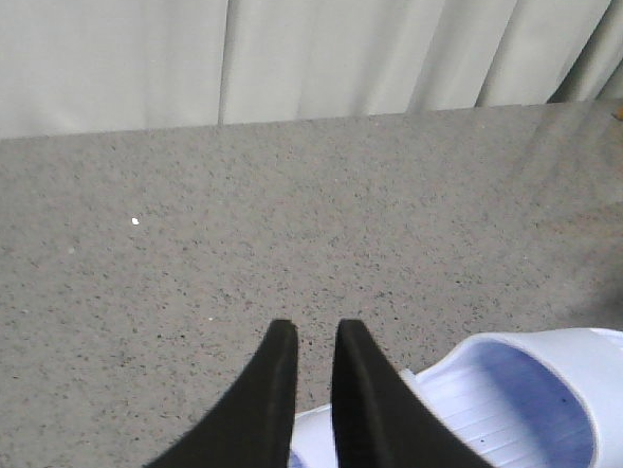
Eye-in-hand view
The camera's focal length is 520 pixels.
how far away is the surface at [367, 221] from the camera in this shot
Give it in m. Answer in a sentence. Relative to the camera, the surface at [367, 221] sits at a depth of 0.48 meters.
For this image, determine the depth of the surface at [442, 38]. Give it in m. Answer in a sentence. The surface at [442, 38] appears at a camera distance of 0.62 meters.
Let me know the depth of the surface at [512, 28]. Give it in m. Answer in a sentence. Along the camera's viewing axis, the surface at [512, 28] is 0.68 meters out.
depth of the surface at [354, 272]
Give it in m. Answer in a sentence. The range from the camera to the surface at [354, 272] is 0.42 meters.
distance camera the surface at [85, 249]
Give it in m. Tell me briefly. The depth at the surface at [85, 249] is 0.37 meters.
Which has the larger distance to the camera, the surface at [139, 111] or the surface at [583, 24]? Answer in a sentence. Depth comparison of the surface at [139, 111] and the surface at [583, 24]: the farther is the surface at [583, 24].
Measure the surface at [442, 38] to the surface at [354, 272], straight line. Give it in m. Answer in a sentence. Measured point to point, the surface at [442, 38] and the surface at [354, 272] are 0.36 meters apart.
